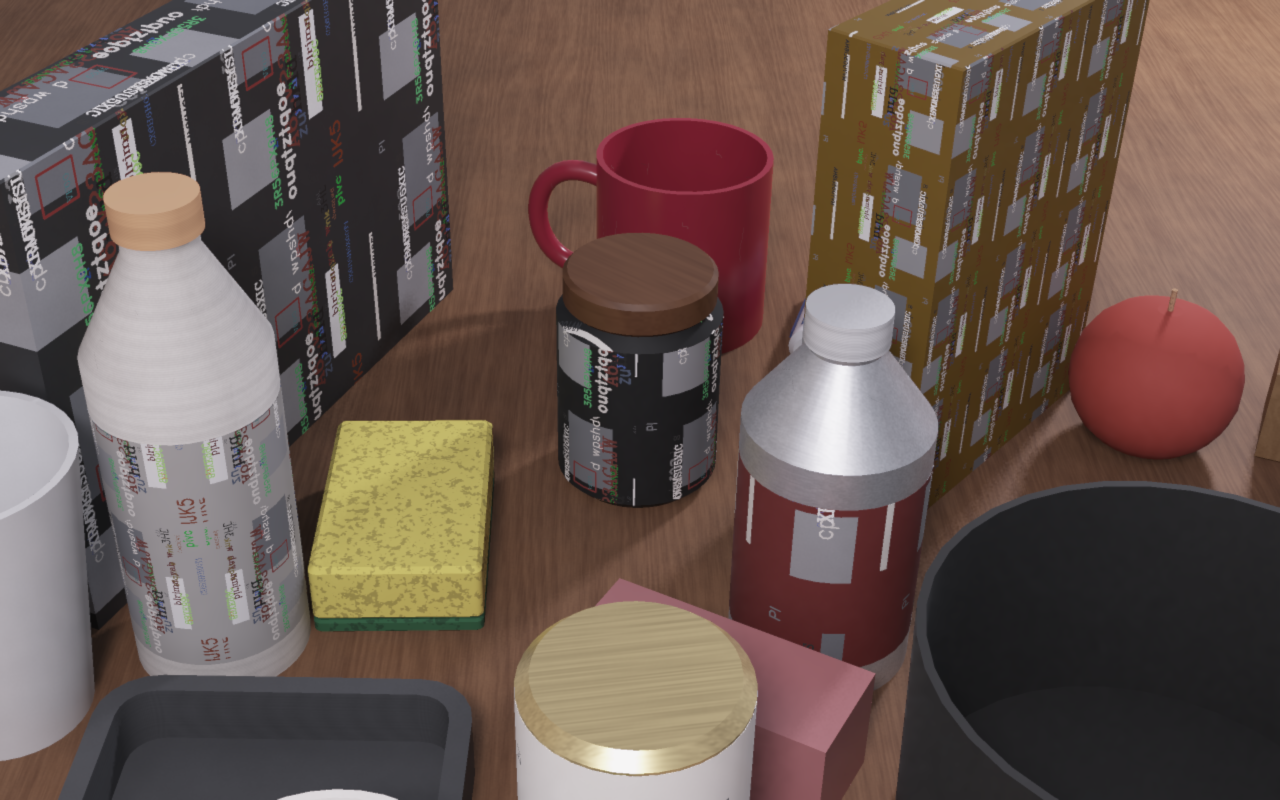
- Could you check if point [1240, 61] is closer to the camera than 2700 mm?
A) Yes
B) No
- A) Yes
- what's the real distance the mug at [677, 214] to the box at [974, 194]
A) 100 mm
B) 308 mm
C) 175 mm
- C) 175 mm
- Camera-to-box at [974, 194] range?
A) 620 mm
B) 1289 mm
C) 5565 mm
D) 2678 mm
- A) 620 mm
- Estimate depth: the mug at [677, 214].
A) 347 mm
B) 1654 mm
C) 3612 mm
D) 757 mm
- D) 757 mm
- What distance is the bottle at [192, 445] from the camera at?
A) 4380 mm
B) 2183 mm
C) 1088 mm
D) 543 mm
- D) 543 mm
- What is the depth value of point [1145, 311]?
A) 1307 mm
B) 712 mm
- B) 712 mm
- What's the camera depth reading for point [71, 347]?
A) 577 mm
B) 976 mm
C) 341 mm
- A) 577 mm
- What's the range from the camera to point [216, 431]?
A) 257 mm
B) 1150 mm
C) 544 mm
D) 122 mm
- C) 544 mm
